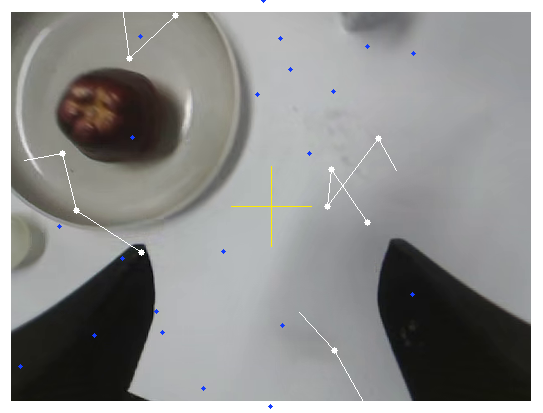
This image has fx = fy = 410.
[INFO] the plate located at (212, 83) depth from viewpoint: 32.5 centimeters
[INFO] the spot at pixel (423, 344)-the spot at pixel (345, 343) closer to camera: the spot at pixel (423, 344)
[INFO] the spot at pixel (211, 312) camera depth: 34.0 centimeters
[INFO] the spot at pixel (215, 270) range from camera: 34.0 centimeters
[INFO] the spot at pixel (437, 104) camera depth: 30.8 centimeters
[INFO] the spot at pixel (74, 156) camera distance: 34.9 centimeters
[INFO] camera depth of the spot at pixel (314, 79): 31.5 centimeters
